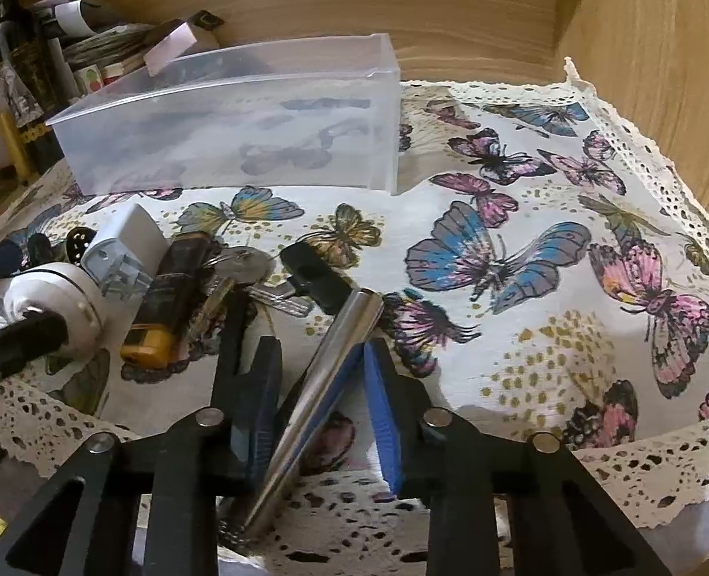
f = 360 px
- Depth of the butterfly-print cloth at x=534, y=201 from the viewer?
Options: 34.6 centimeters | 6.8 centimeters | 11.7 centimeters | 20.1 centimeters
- 20.1 centimeters
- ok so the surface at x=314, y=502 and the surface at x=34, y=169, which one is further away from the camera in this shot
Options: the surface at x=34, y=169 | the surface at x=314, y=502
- the surface at x=34, y=169
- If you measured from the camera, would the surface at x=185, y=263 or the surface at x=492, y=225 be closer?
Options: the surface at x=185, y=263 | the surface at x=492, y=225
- the surface at x=185, y=263
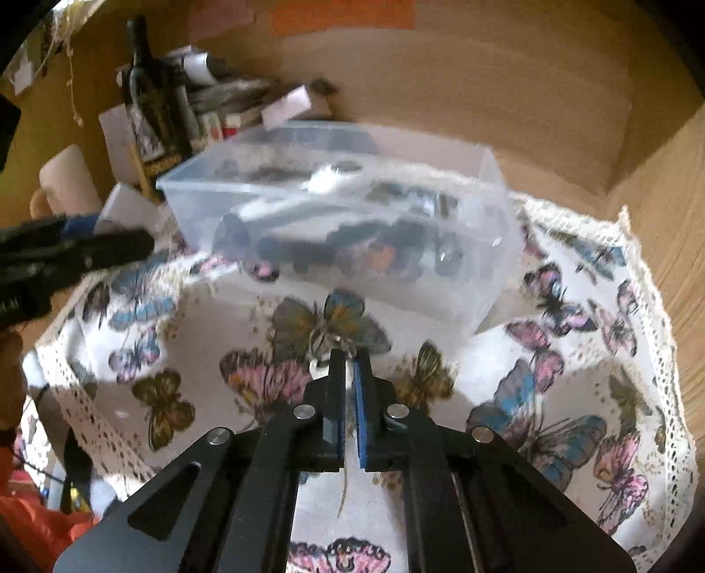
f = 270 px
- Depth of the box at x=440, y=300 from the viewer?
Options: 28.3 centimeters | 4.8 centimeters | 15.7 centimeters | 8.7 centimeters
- 15.7 centimeters
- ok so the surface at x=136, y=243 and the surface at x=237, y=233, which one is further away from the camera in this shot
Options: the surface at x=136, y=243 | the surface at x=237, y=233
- the surface at x=237, y=233
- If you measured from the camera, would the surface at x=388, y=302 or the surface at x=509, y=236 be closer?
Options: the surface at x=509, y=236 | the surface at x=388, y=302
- the surface at x=509, y=236
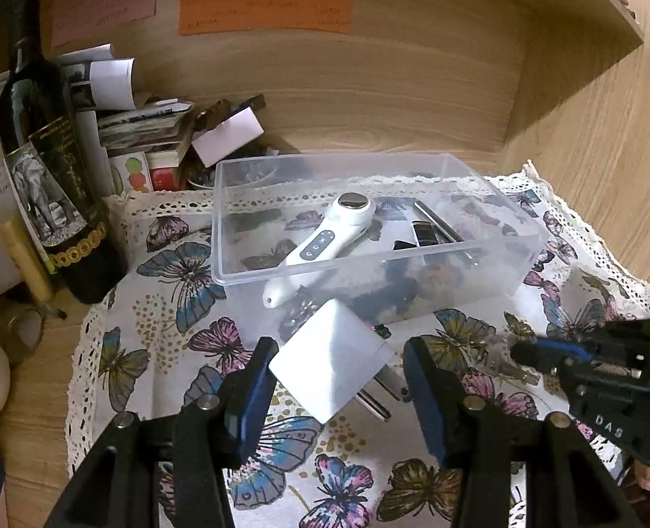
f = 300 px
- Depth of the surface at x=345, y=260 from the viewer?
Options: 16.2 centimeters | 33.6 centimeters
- 16.2 centimeters
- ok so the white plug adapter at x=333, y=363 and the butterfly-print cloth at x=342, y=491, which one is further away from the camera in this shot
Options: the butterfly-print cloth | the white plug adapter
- the butterfly-print cloth
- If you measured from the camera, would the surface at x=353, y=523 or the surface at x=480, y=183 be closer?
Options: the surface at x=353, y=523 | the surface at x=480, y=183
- the surface at x=353, y=523
